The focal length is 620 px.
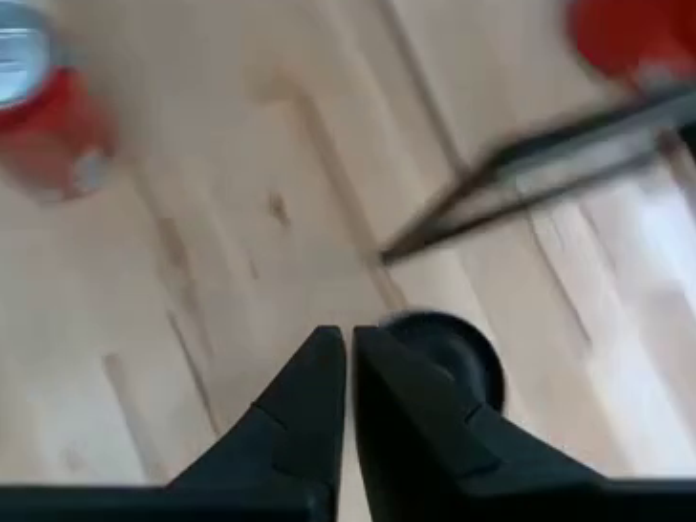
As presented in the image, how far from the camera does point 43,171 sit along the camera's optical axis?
295mm

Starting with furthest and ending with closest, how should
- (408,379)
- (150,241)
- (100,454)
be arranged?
1. (150,241)
2. (100,454)
3. (408,379)

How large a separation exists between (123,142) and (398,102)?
175 mm

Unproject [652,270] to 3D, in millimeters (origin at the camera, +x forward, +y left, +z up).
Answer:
(415, -195, -6)

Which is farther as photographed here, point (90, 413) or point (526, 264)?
point (526, 264)

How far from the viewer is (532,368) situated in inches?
15.30

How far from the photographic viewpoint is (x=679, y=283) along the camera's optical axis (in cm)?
41.6

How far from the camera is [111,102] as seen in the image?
369 millimetres

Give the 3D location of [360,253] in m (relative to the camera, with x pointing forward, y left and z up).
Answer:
(0.381, -0.007, 0.005)

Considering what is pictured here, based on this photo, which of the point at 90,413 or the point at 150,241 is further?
the point at 150,241

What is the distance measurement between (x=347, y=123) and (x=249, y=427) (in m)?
0.343

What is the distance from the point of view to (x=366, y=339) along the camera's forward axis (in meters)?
0.099

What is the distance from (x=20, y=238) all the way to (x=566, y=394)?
1.110 feet

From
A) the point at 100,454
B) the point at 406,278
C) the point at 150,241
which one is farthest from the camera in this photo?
the point at 406,278

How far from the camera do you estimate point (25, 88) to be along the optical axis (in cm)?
23.8

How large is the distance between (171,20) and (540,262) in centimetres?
28.0

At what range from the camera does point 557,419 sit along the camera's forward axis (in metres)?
0.385

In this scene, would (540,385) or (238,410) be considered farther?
(540,385)

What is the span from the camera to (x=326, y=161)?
387 millimetres

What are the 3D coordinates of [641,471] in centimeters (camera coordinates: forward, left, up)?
(38.9, -17.6, -12.7)

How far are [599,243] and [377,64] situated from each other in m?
0.184

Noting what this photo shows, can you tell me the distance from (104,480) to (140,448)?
0.025 meters

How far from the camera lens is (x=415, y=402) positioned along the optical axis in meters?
0.076
